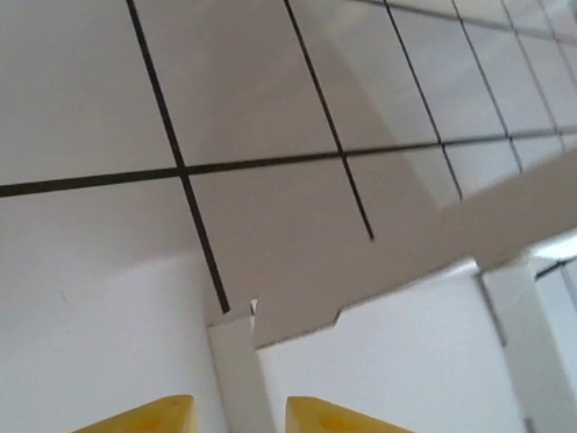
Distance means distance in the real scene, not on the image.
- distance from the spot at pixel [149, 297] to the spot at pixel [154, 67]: 96 millimetres
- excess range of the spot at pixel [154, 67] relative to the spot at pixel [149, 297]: 35 millimetres
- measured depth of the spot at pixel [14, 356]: 148 millimetres
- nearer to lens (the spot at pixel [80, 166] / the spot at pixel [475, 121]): the spot at pixel [80, 166]
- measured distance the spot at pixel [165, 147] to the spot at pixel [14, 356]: 96 millimetres
